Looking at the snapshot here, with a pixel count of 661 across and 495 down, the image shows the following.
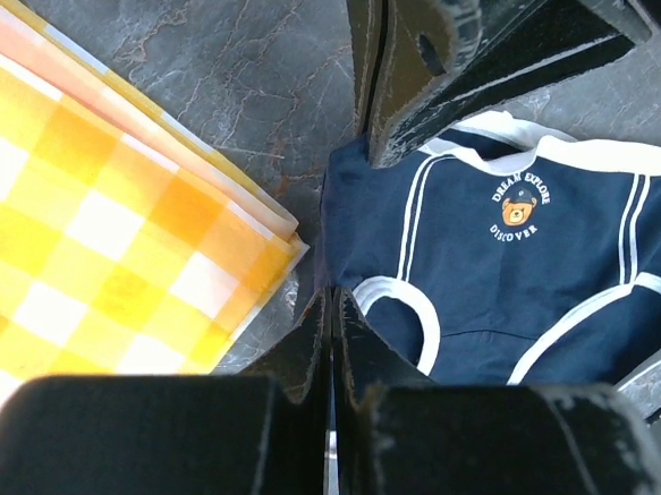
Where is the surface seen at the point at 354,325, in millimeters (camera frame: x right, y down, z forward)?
(6, 19, 107)

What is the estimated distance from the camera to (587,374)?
281mm

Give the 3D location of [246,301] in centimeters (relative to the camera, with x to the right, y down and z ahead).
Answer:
(-4.1, 2.6, 21.7)

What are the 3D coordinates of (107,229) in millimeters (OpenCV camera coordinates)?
(-101, -8, 203)

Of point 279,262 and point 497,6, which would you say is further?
point 279,262

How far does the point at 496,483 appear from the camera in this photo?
0.098 feet

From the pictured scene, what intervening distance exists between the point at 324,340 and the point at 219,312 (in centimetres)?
13.2

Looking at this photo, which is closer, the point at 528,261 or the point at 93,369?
the point at 93,369

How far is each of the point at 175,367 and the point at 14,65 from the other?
150 millimetres

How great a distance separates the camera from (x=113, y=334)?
0.714 ft

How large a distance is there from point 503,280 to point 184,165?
0.588 ft

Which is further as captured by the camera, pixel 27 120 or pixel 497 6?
pixel 27 120

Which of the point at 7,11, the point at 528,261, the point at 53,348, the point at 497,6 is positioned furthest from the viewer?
the point at 528,261

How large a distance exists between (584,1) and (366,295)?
180 millimetres

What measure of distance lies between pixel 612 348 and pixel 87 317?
12.00 inches

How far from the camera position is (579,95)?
227mm

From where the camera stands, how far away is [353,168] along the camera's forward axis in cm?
17.1

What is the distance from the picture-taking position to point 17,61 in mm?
176

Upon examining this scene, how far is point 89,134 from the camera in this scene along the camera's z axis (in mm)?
188

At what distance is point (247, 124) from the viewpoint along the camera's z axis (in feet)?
0.670

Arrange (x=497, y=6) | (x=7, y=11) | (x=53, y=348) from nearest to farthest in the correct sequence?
(x=497, y=6)
(x=7, y=11)
(x=53, y=348)

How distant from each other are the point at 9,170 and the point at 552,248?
26.9 centimetres

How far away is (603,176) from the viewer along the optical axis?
0.237 m
